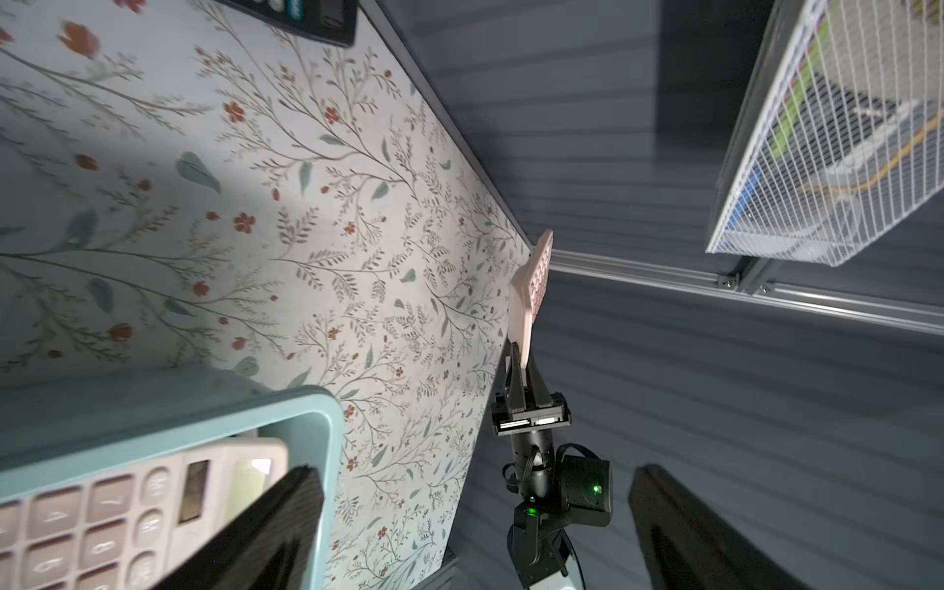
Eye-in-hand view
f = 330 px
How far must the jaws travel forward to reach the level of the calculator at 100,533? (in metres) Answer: 0.03 m
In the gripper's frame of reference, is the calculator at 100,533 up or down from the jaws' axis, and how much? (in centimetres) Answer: down 8 cm
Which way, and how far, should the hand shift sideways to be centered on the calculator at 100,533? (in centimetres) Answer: left 18 cm
